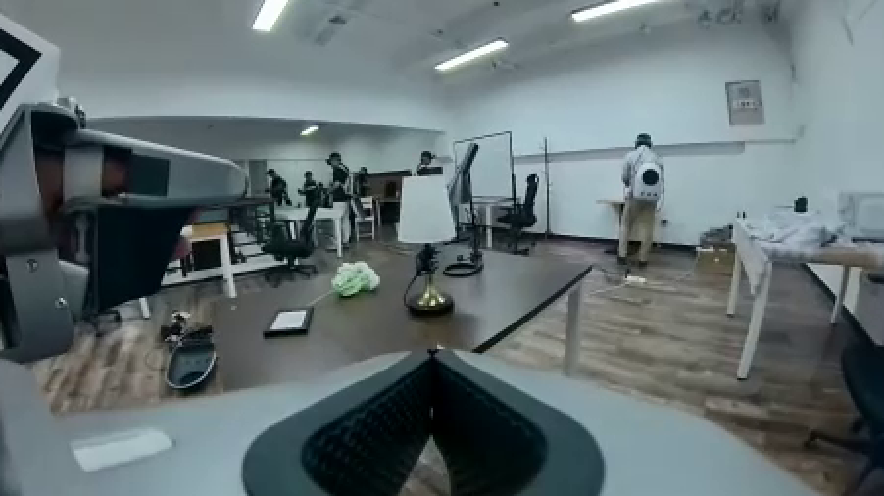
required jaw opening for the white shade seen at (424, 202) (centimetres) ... 12
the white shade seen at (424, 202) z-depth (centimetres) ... 73
